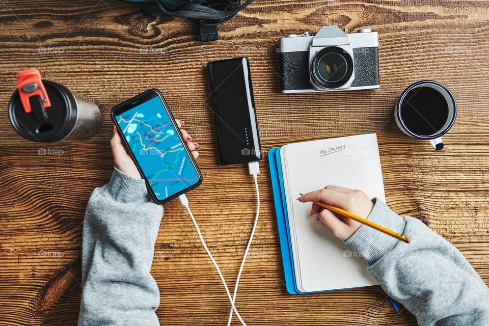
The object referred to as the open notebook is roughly 0.21 m long.
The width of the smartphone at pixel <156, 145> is 0.07 m.
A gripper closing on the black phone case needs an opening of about 0.07 m.
